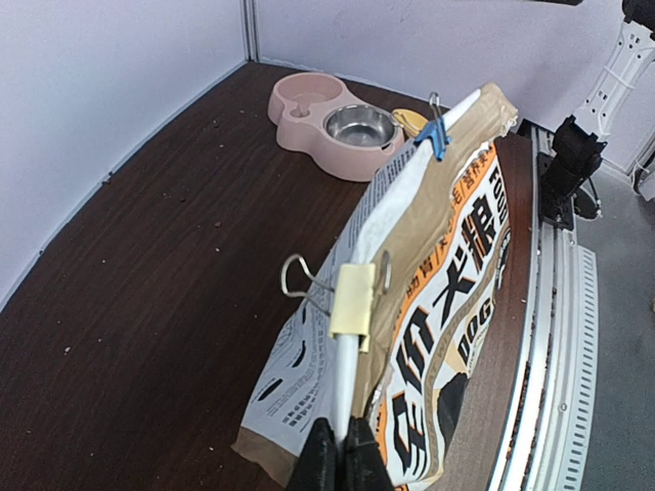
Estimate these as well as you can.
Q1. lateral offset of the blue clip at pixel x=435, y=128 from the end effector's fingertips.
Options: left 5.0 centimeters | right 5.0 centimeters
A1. right 5.0 centimeters

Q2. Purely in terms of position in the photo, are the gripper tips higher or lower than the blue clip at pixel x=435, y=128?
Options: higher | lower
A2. lower

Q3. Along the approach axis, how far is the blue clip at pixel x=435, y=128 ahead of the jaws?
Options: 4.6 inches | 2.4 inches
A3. 4.6 inches

